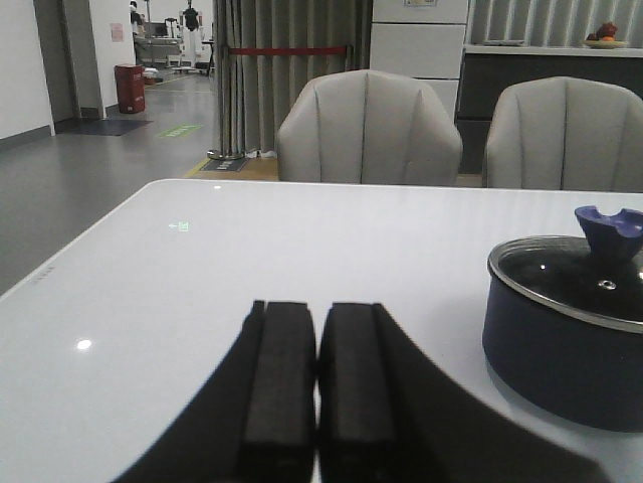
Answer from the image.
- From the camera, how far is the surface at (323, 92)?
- Looking through the camera, the surface at (323, 92) is about 1.315 m away.
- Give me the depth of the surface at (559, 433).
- The camera sees the surface at (559, 433) at a depth of 0.352 m.
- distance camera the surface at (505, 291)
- The surface at (505, 291) appears at a camera distance of 0.380 m.
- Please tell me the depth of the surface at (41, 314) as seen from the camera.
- The picture puts the surface at (41, 314) at a depth of 0.482 m.
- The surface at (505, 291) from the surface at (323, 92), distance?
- Between the surface at (505, 291) and the surface at (323, 92), the distance is 1.025 m.
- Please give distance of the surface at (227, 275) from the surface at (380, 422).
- The distance from the surface at (227, 275) to the surface at (380, 422) is 0.506 m.
